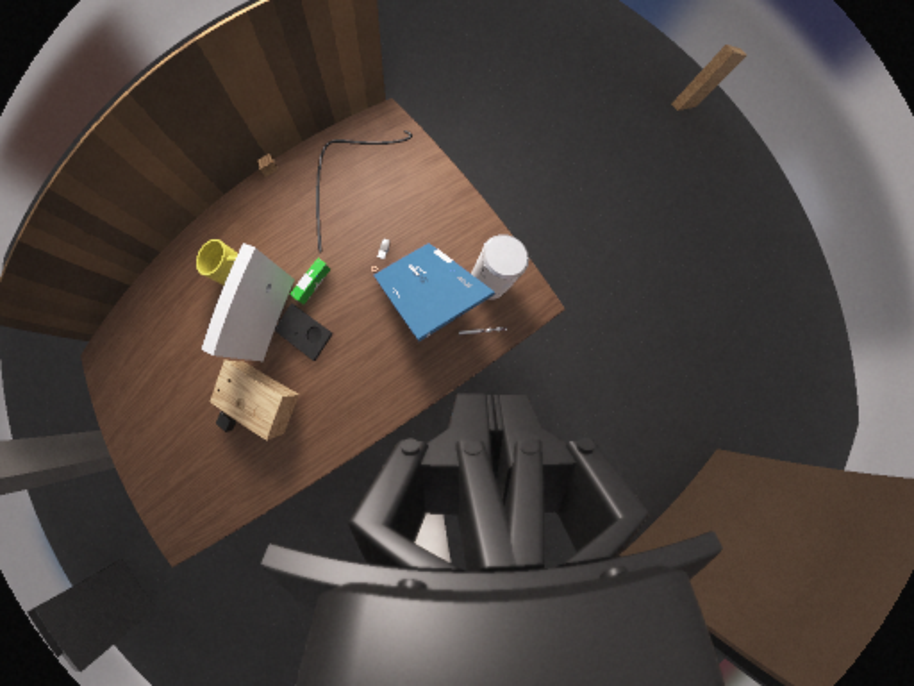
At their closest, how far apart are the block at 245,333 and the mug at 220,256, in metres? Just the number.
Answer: 0.050
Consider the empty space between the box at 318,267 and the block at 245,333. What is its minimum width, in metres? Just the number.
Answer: 0.019
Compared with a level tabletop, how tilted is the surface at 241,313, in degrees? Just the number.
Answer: 90
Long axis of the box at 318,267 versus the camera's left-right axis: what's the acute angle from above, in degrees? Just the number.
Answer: 55
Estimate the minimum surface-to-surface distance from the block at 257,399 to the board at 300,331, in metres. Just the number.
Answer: 0.064
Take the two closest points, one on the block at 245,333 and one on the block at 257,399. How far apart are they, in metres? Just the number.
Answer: 0.016
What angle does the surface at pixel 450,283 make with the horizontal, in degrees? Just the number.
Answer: 44
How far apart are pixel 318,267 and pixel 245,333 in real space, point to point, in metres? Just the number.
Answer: 0.160
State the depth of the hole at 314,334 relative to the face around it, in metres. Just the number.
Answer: 0.007
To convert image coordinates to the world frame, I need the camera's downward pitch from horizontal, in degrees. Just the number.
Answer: 82
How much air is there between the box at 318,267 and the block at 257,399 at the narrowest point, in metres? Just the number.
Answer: 0.139
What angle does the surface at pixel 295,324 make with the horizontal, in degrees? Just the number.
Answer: 0
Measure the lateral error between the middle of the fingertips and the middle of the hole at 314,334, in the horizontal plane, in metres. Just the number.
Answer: 0.221
